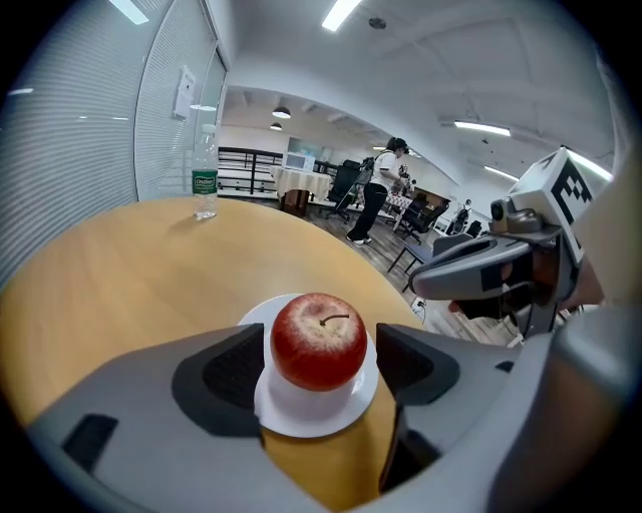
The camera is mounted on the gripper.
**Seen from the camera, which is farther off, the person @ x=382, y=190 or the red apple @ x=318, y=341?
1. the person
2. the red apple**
1

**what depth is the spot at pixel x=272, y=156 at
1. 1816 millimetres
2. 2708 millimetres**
2

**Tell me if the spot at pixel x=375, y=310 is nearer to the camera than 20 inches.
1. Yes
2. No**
1

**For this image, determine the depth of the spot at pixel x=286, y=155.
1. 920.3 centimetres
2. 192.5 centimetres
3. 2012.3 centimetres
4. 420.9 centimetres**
2

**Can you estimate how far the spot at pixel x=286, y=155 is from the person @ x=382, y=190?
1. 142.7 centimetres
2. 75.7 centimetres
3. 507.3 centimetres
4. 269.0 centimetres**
1

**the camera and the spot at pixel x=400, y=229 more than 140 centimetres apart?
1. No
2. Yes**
2

